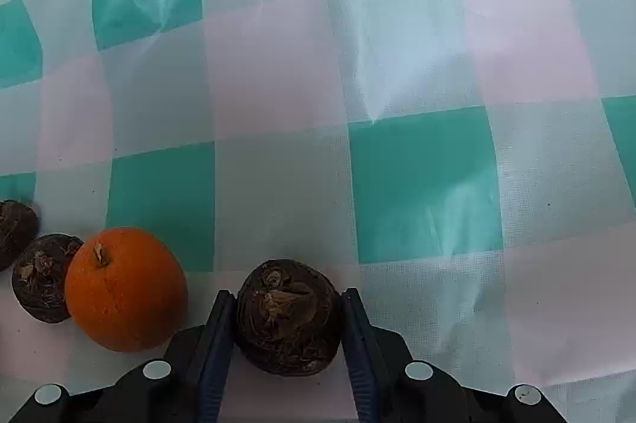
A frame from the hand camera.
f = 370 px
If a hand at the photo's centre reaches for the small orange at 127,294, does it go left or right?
left
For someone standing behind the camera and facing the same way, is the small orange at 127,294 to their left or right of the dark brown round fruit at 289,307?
left
